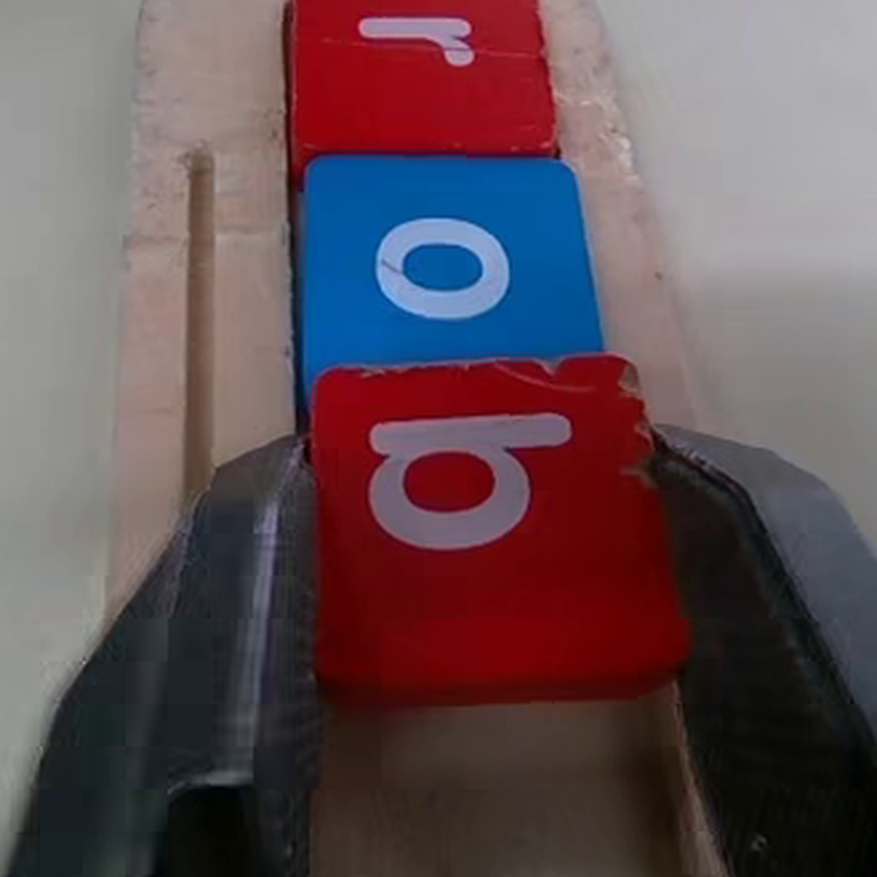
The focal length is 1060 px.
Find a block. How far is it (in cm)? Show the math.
Pixel: (491, 523)
Edges: (320, 539), (661, 524)
Span in pixels = √((661 - 320)² + (539 - 524)²) = 341 px
True span ≈ 2.9 cm
Distance = focal length × true span / span in pixels = 1060 × 2.9 / 341 = 9.0 cm
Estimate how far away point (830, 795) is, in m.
0.061
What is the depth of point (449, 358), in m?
0.106
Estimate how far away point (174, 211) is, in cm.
12.0
